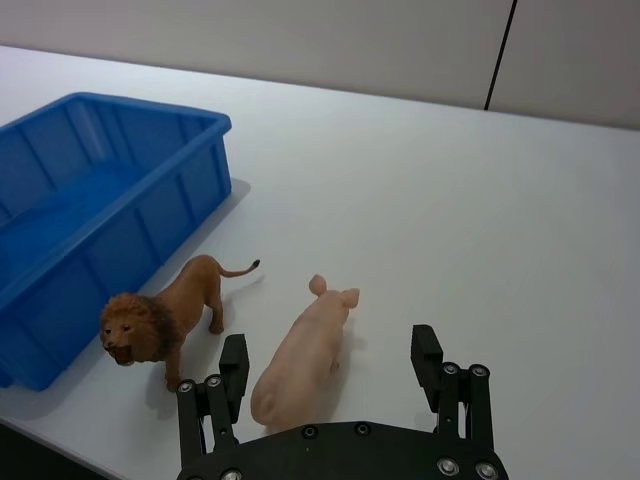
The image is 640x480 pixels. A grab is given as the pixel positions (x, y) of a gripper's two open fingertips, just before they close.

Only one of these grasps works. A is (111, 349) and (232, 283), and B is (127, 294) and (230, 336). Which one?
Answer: B

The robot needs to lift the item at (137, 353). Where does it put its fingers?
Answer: [[155, 287], [242, 317]]

